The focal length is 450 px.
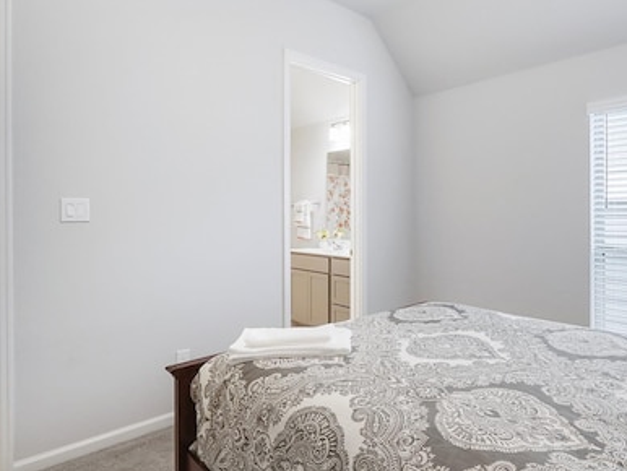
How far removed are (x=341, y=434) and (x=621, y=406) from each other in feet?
2.50

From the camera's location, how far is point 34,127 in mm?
2264

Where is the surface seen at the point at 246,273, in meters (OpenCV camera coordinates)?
(-0.40, 0.23, 2.98)

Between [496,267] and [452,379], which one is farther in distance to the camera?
[496,267]

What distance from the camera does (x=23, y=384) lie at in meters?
2.31

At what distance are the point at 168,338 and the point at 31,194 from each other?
1000 millimetres

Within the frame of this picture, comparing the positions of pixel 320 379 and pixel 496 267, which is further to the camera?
pixel 496 267

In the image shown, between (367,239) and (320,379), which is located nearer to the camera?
(320,379)

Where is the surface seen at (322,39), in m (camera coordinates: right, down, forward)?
(0.08, -1.45, 3.26)

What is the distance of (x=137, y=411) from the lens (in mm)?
2626

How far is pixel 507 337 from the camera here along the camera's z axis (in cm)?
183

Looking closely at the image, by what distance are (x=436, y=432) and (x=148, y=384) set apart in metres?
1.97

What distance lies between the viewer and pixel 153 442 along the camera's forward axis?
2.55 meters

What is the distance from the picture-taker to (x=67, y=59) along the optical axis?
2322 mm

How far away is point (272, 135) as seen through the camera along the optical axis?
9.89 ft

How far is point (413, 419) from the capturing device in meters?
1.15

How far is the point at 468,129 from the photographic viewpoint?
141 inches

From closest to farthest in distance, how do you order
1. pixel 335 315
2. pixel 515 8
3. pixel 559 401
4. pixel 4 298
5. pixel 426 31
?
pixel 559 401 → pixel 4 298 → pixel 515 8 → pixel 426 31 → pixel 335 315

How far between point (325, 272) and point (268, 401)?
2995 millimetres

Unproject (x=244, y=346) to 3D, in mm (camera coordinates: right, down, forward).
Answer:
(-227, 386, 1676)

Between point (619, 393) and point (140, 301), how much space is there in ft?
7.38

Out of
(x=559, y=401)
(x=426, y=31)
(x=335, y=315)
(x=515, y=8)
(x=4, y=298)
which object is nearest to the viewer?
(x=559, y=401)

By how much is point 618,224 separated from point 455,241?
126cm
